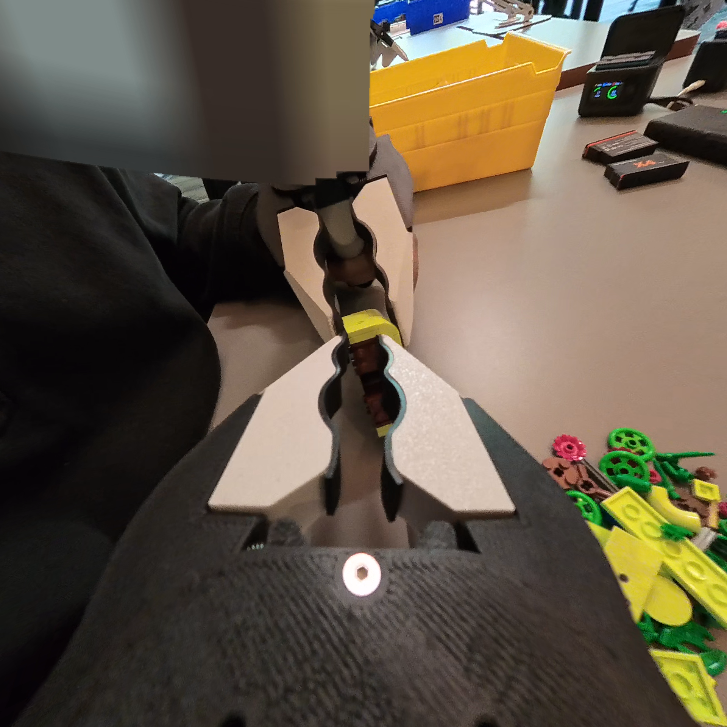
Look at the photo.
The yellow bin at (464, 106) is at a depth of 32.4 cm.
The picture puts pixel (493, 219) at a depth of 32.6 cm.
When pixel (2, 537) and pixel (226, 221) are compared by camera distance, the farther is pixel (226, 221).
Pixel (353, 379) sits 23.1 cm from the camera.
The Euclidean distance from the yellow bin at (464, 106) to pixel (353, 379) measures 32.1 cm.
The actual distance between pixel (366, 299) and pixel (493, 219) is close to 17.0 cm.
